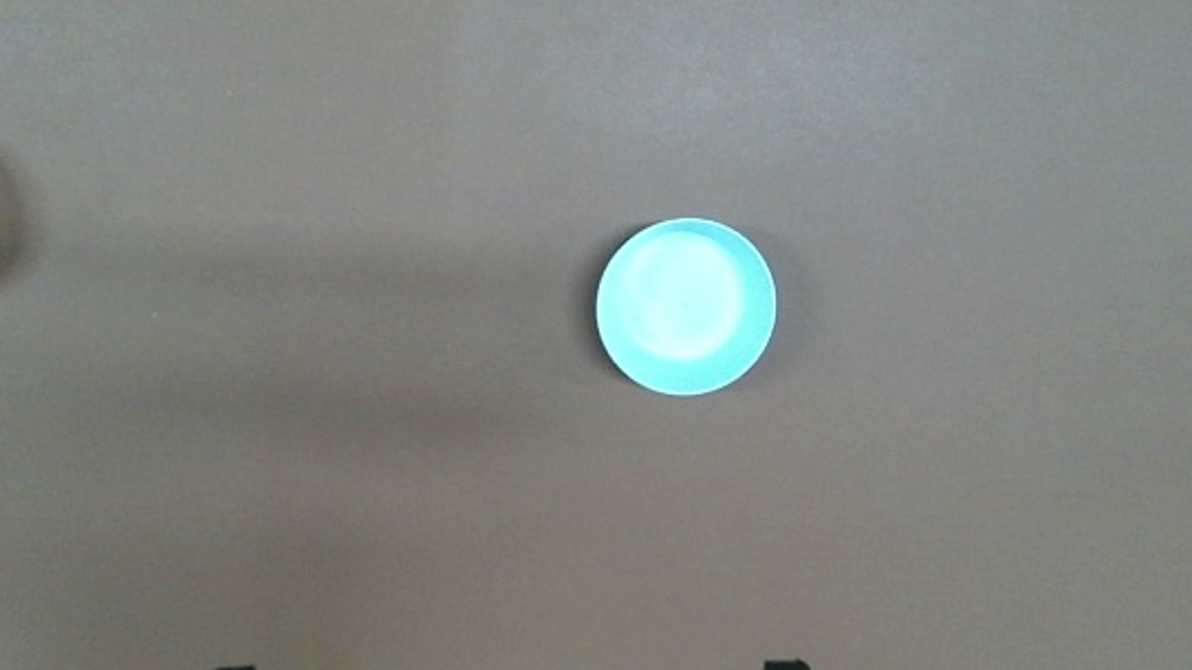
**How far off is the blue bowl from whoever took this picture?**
60.0 cm

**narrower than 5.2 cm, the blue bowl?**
no

